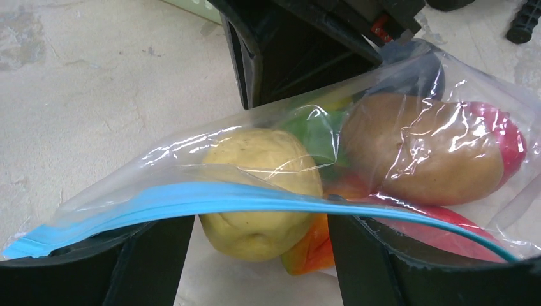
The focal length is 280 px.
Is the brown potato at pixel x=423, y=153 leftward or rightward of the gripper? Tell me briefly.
Right, judging by the image.

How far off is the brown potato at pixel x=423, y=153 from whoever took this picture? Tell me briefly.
The brown potato at pixel x=423, y=153 sits about 17.4 cm away.

